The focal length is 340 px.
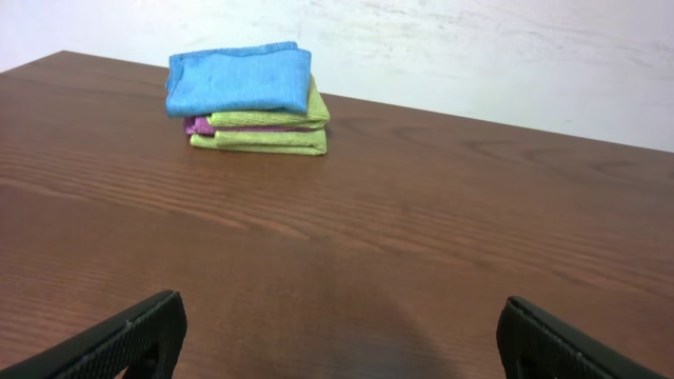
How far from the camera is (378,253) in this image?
326 millimetres

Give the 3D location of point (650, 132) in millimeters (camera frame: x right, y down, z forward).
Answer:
(567, -106, 617)

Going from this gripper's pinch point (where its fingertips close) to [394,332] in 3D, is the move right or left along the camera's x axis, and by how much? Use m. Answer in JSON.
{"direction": "right", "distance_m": 0.043}

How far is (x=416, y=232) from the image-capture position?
356mm

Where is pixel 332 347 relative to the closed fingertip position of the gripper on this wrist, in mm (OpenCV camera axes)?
(-4, 81, 153)

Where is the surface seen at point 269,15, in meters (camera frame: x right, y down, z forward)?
(-0.118, -0.295, 0.572)

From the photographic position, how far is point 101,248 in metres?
0.290

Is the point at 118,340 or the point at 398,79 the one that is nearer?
the point at 118,340

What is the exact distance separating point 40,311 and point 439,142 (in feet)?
1.598

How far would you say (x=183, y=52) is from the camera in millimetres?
616

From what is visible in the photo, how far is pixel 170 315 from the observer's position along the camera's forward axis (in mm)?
89

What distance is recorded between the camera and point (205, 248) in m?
0.304

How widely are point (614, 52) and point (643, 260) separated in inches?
14.88

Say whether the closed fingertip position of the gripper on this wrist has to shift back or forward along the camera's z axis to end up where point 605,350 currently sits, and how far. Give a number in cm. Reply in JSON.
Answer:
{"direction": "back", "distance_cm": 3.0}

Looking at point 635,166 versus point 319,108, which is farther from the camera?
point 635,166

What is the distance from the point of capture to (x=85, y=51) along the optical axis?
63.0 cm

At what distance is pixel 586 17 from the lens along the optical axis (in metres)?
0.534

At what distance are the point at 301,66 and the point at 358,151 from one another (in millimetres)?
132

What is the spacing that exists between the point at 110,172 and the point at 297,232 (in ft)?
0.727

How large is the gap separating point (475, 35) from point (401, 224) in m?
0.388

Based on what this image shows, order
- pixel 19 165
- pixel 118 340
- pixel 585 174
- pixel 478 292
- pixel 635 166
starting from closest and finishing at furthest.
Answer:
pixel 118 340 < pixel 478 292 < pixel 19 165 < pixel 585 174 < pixel 635 166

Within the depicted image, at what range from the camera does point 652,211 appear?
44.3cm

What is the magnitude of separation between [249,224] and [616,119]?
2.200 feet

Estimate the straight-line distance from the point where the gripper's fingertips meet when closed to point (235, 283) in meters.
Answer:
0.208

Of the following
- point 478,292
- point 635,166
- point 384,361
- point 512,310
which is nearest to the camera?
point 512,310

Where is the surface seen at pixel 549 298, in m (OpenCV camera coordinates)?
(0.191, 0.098, 0.308)

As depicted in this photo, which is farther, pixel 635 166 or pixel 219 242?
pixel 635 166
